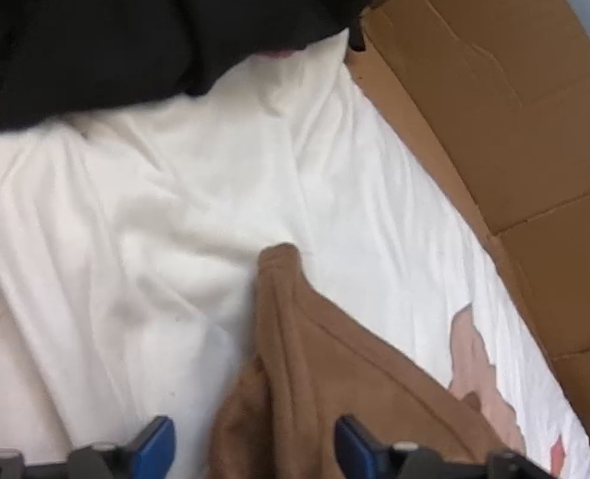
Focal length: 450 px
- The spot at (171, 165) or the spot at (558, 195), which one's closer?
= spot at (171, 165)
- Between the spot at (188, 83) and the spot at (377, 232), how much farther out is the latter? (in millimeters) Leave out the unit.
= 112
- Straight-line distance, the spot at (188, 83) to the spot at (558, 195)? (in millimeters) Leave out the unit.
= 470
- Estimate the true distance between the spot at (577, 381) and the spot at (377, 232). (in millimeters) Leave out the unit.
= 483
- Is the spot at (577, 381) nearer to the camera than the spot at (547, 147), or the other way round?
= spot at (547, 147)
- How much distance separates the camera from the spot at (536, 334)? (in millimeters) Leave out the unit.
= 562
